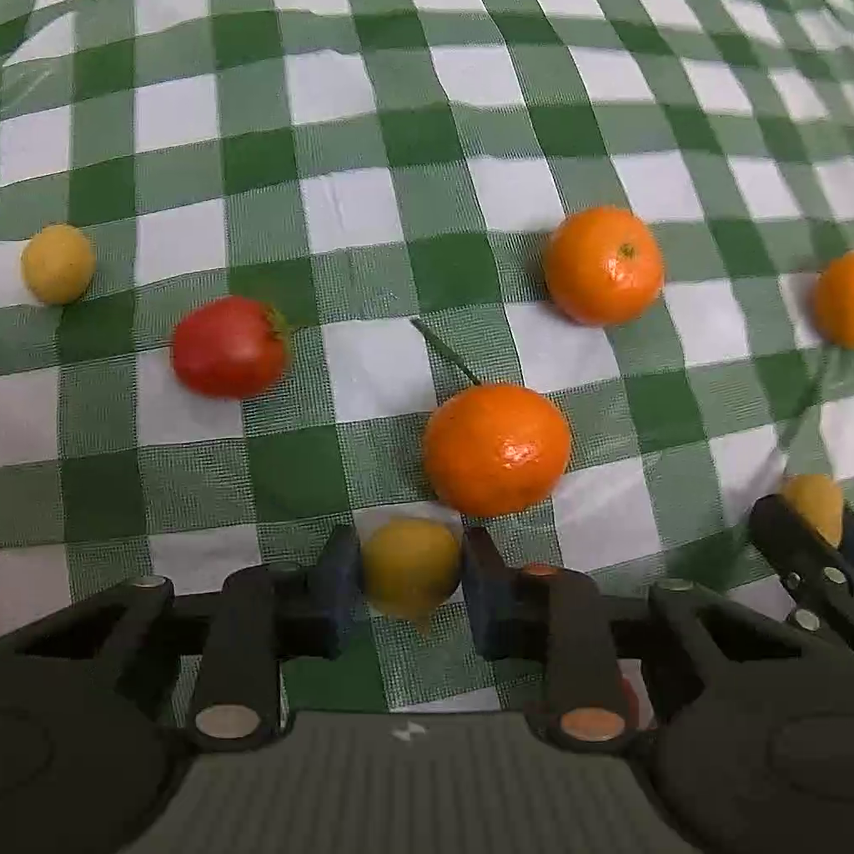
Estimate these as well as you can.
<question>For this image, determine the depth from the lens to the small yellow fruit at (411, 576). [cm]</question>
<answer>~13.1 cm</answer>
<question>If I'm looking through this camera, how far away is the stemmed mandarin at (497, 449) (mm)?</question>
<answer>~159 mm</answer>
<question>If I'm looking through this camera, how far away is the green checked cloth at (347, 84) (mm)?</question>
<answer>~222 mm</answer>
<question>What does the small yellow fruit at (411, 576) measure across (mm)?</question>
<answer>~23 mm</answer>
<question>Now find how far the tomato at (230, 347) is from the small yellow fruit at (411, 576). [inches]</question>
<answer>~3.2 in</answer>
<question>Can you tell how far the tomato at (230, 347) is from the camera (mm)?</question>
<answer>~169 mm</answer>
